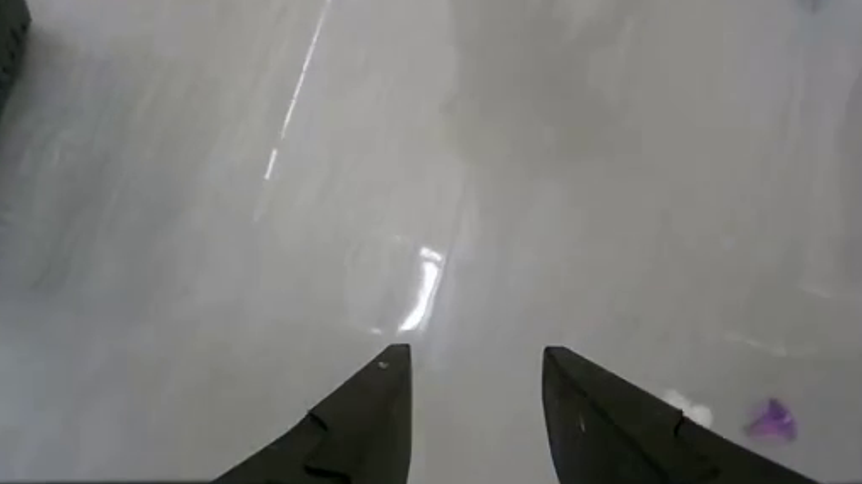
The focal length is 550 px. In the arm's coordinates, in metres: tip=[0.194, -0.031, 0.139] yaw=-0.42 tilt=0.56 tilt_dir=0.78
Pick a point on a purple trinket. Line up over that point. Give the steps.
Purple trinket: pixel (769, 420)
Going straight down, the gripper lands at: (382, 368)
Error right in the image ≈ 0.207 m
Error up in the image ≈ -0.027 m
Image right, in the arm's axes = (cos(yaw), sin(yaw)) = (cos(-0.42), sin(-0.42)) = (0.913, -0.408)
Image up, in the arm's axes = (-sin(yaw), cos(yaw)) = (0.408, 0.913)
Move = error right × image right + error up × image up = 0.207 × (0.913, -0.408) + (-0.027) × (0.408, 0.913) = (0.178, -0.109) m
Goal = tip + move = (0.194, -0.031) + (0.178, -0.109) = (0.372, -0.140) m
Distance to move = √(0.178² + (-0.109)²) = 0.209 m
Lined up before the move (within 0.02 m)? 0.209 ≥ 0.02, so no
